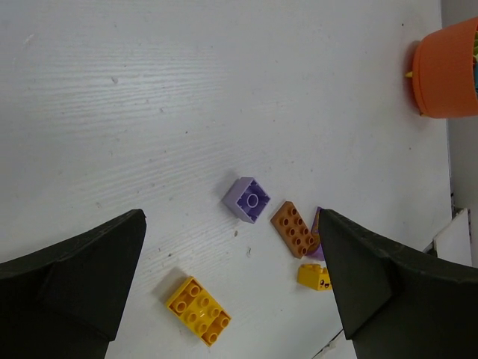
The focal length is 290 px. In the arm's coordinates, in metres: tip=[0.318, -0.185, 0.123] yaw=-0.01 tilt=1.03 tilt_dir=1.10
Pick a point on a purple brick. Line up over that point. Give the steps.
Purple brick: at (246, 198)
Spot straight below the gripper: (153, 202)
Gap right in the picture: about 0.081 m
Gap up in the picture: about 0.001 m
Picture right, in the arm's axes = (cos(yaw), sin(yaw)) = (cos(-0.01), sin(-0.01)) = (1.000, -0.010)
Picture up, in the arm's axes = (-sin(yaw), cos(yaw)) = (0.010, 1.000)
Move = gap right * picture right + gap up * picture up = 0.081 * (1.000, -0.010) + 0.001 * (0.010, 1.000) = (0.081, 0.000) m
Target = tip + move = (0.318, -0.185) + (0.081, 0.000) = (0.399, -0.185) m
Length of the move = sqrt(0.081^2 + 0.000^2) = 0.081 m
Lined up before moving (within 0.02 m)? 0.081 >= 0.02, so no
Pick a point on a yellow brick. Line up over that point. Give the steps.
Yellow brick: at (191, 303)
Spot straight below the gripper: (153, 202)
Gap right in the picture: about 0.026 m
Gap up in the picture: about -0.086 m
Picture right, in the arm's axes = (cos(yaw), sin(yaw)) = (cos(-0.01), sin(-0.01)) = (1.000, -0.010)
Picture up, in the arm's axes = (-sin(yaw), cos(yaw)) = (0.010, 1.000)
Move = gap right * picture right + gap up * picture up = 0.026 * (1.000, -0.010) + (-0.086) * (0.010, 1.000) = (0.025, -0.086) m
Target = tip + move = (0.318, -0.185) + (0.025, -0.086) = (0.343, -0.271) m
Length of the move = sqrt(0.025^2 + (-0.086)^2) = 0.090 m
Lined up before moving (within 0.02 m)? 0.090 >= 0.02, so no
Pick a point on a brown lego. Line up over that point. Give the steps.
Brown lego: at (286, 221)
Spot straight below the gripper: (153, 202)
Gap right in the picture: about 0.145 m
Gap up in the picture: about -0.028 m
Picture right, in the arm's axes = (cos(yaw), sin(yaw)) = (cos(-0.01), sin(-0.01)) = (1.000, -0.010)
Picture up, in the arm's axes = (-sin(yaw), cos(yaw)) = (0.010, 1.000)
Move = gap right * picture right + gap up * picture up = 0.145 * (1.000, -0.010) + (-0.028) * (0.010, 1.000) = (0.145, -0.029) m
Target = tip + move = (0.318, -0.185) + (0.145, -0.029) = (0.463, -0.214) m
Length of the move = sqrt(0.145^2 + (-0.029)^2) = 0.148 m
Lined up before moving (within 0.02 m)? 0.148 >= 0.02, so no
